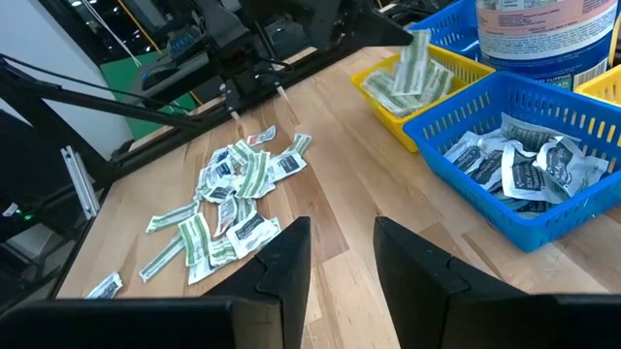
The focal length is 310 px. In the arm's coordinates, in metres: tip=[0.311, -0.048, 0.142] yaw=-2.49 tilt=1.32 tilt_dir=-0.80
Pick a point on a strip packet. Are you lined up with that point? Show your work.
Strip packet: at (413, 59)
Where the gripper would land if lowered straight down: below the picture
Offset right in the picture ≈ 0.082 m
Offset up in the picture ≈ 0.309 m
Picture right, in the arm's axes = (cos(yaw), sin(yaw)) = (cos(-2.49), sin(-2.49)) = (-0.795, -0.606)
Picture up, in the arm's axes = (-sin(yaw), cos(yaw)) = (0.606, -0.795)
Move = offset right · picture right + offset up · picture up = 0.082 · (-0.795, -0.606) + 0.309 · (0.606, -0.795) = (0.122, -0.295) m
New position = tip + move = (0.311, -0.048) + (0.122, -0.295) = (0.433, -0.343) m
Length of the move = √(0.122² + (-0.295)²) = 0.319 m
Lined up (within 0.02 m)? 0.319 ≥ 0.02, so no
